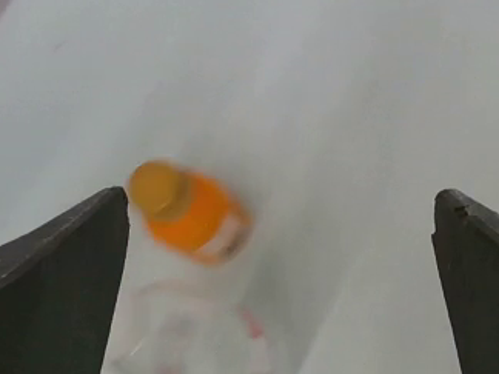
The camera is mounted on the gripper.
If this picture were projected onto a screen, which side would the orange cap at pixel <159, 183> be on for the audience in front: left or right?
left

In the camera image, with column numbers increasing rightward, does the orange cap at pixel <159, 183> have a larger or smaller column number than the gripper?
smaller

